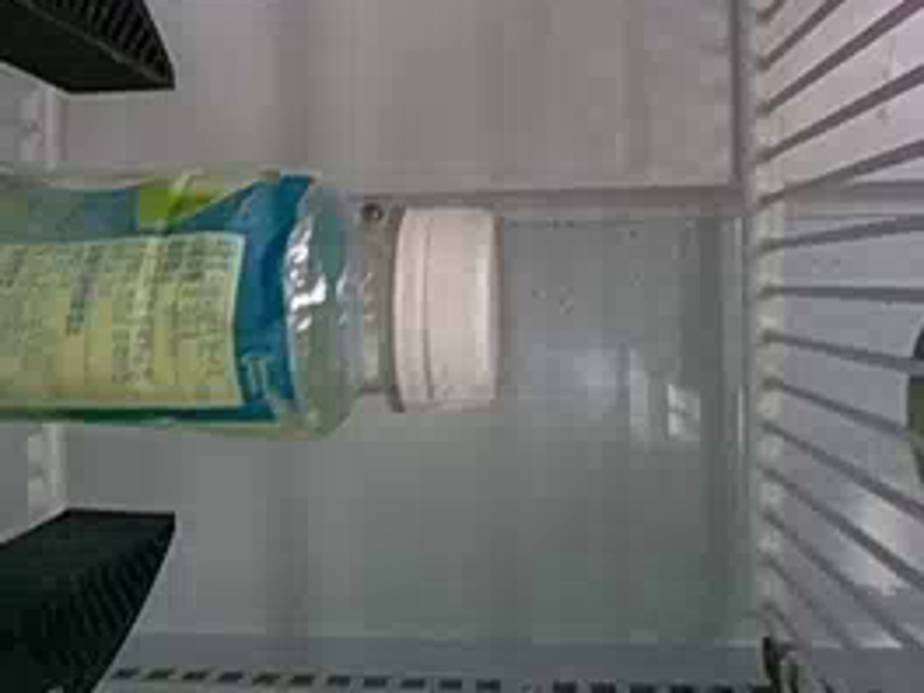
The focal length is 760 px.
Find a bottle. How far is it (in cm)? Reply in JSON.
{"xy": [201, 302], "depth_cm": 13.2}
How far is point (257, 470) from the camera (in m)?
0.317
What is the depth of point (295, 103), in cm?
31.0
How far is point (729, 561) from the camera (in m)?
0.301
